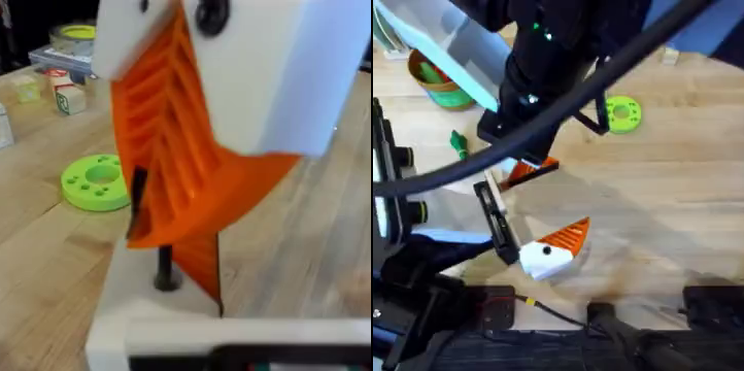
Camera-to-black screw shaft seen at 165,270 range? About 16 cm.
Estimate the distance that separates the point at 369,180 and the point at 226,195. 46 cm
what depth is the white holder seen at 144,309 at About 12 cm.
Does the point at 244,178 lie farther from the camera than the point at 84,332? True or false? False.
Is the point at 150,235 in front of the point at 226,195, as seen from the camera? True or false? False.
As seen in the photo, which lies farther from the camera: the point at 369,180 or the point at 17,238? the point at 369,180
